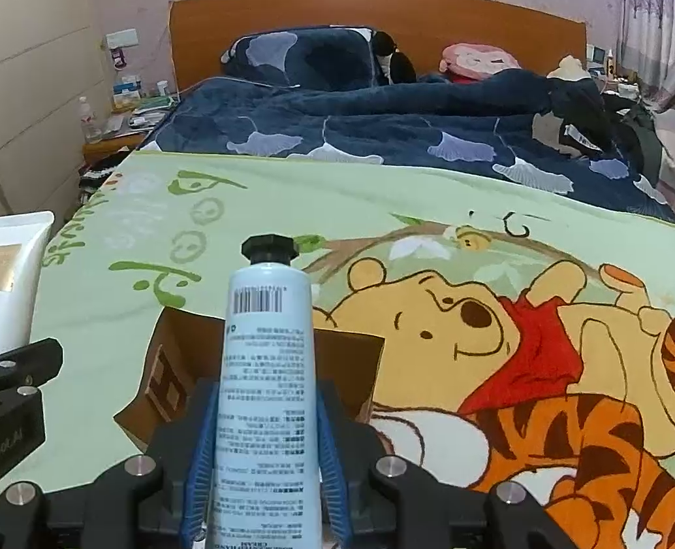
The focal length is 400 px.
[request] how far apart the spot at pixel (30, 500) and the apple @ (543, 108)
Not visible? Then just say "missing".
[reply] missing
[request] Give a pixel on a pale blue hand-cream tube, and its distance along the optical axis in cm. Not visible? Then just say "missing".
[reply] (266, 419), 9.5 cm
[request] How far is the spot at pixel (267, 548) from where the picture was taken?
[reply] Estimated at 8.0 cm.
[request] Give the depth of the spot at pixel (307, 536) relative to the camera.
[reply] It's roughly 8.4 cm from the lens.
